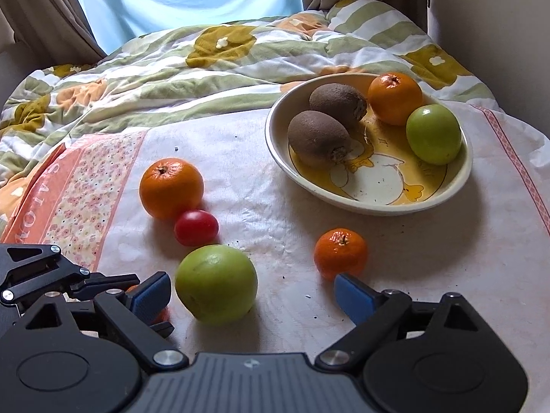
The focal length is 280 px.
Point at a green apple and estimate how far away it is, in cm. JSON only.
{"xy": [215, 279], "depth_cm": 16.0}
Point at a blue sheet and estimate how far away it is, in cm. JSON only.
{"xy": [123, 6], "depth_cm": 110.4}
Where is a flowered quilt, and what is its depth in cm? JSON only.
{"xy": [184, 73], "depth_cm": 79.9}
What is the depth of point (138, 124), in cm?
71.6
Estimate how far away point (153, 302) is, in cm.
10.8
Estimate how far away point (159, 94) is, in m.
0.74
